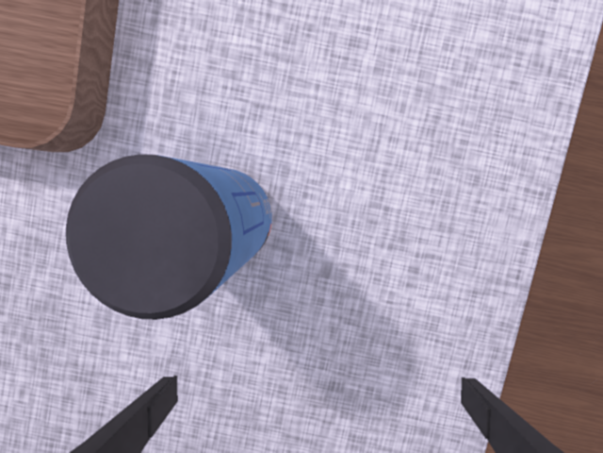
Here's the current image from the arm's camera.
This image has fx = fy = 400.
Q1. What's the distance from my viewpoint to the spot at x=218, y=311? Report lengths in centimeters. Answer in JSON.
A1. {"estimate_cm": 29}

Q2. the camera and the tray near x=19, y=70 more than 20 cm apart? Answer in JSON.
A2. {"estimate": true}

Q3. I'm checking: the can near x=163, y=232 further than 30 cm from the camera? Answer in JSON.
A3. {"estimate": false}

